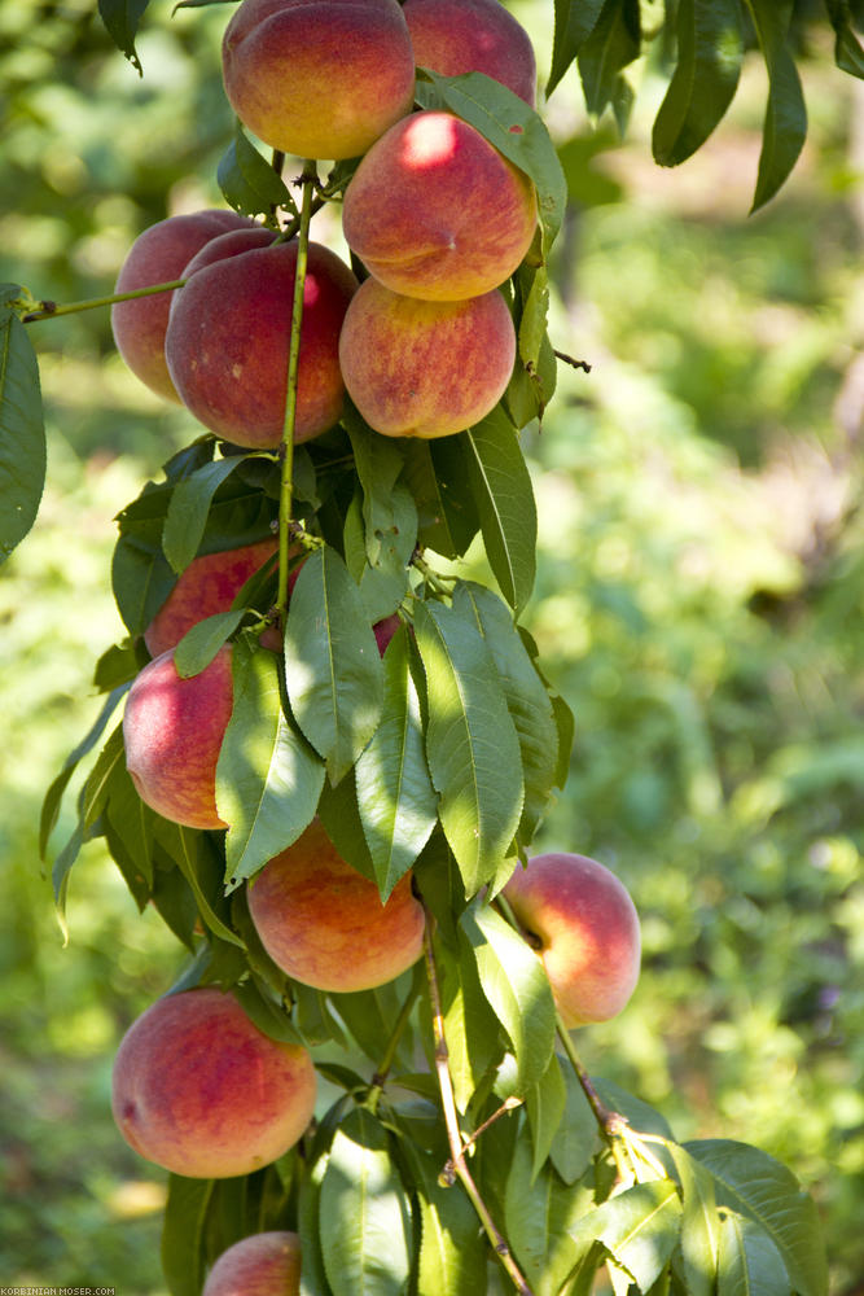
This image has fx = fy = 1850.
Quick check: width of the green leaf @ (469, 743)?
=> 3.1 cm.
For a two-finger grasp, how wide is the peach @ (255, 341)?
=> 7.5 cm.
